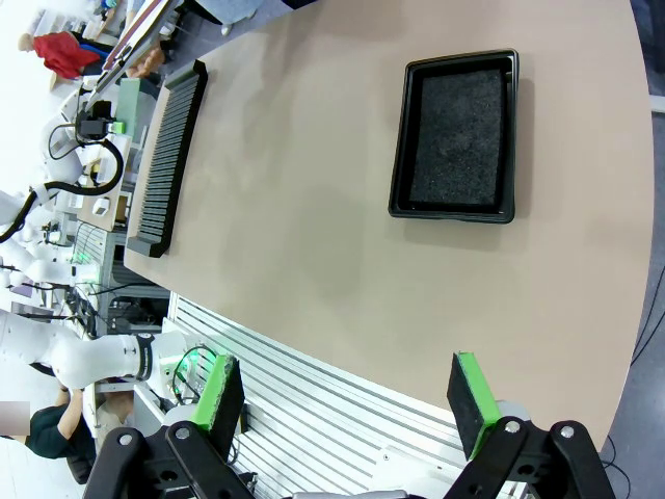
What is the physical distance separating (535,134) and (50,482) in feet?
13.056

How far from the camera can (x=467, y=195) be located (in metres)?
0.362

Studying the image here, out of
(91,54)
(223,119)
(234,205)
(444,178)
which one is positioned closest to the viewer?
(444,178)

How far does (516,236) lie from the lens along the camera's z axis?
13.24 inches

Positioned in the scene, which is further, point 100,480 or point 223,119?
point 223,119

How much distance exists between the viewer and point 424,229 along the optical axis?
1.327 feet

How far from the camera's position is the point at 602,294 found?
0.904 ft

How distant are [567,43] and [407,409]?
551 mm

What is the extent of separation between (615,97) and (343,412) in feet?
2.041

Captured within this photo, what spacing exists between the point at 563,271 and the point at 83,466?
9.745ft

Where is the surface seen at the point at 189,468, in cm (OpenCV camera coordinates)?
(-3.7, 5.4, 8.0)

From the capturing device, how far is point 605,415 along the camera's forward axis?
25.5 centimetres

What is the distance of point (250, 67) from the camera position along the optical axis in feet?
2.237

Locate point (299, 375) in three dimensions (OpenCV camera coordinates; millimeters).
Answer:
(-67, 234, 708)

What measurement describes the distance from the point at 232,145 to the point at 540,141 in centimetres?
54.7

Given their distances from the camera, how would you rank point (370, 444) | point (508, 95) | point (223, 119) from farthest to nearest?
point (223, 119) > point (370, 444) > point (508, 95)

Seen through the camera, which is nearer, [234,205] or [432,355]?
[432,355]

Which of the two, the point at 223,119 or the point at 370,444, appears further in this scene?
the point at 223,119

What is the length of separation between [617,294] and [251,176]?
0.562m

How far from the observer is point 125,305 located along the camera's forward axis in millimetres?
2301

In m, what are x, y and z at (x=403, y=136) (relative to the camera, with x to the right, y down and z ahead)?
(0.079, -0.136, 0.404)

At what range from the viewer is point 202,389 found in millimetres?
922

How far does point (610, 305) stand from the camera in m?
0.269
